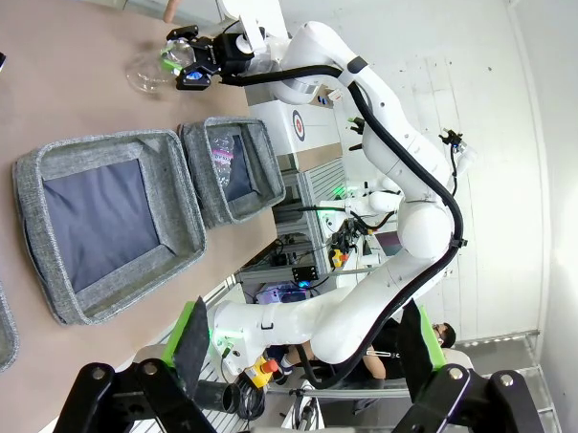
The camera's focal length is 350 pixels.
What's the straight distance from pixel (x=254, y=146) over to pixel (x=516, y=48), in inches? As the crow flies, pixel (x=254, y=146) to pixel (x=516, y=48) is 96.5 in.
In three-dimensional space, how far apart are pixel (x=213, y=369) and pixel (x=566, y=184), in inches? Between pixel (x=213, y=369) and pixel (x=566, y=184), the distance is 100.4 in.
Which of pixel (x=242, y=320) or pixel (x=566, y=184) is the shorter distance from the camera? Measured from the camera, the closer of pixel (x=242, y=320) and pixel (x=566, y=184) is pixel (x=242, y=320).
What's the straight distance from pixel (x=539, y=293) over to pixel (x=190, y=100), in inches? The straight-line distance between pixel (x=539, y=293) and pixel (x=190, y=100) is 124.3 in.
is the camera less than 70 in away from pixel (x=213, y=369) Yep
